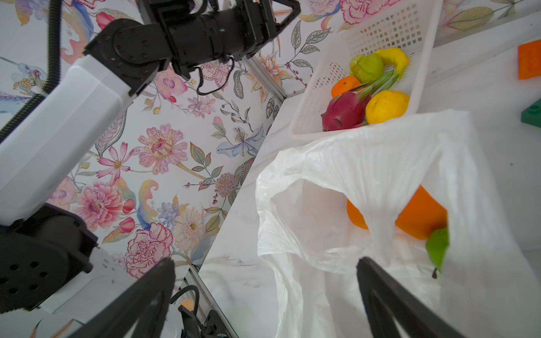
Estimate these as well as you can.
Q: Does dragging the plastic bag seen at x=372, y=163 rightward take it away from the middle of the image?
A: Yes.
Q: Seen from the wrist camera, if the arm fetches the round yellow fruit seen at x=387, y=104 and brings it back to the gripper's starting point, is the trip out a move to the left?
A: No.
